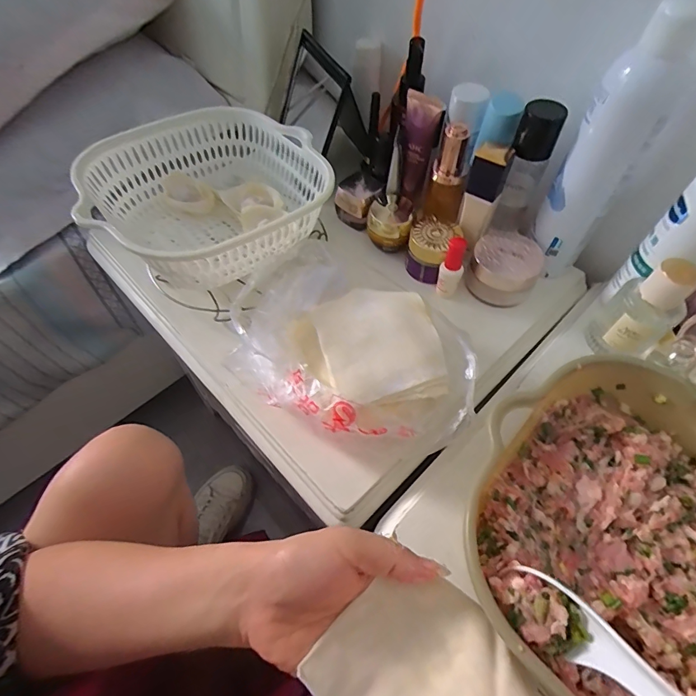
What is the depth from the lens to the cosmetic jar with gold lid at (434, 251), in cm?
44.7
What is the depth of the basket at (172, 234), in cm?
42.5
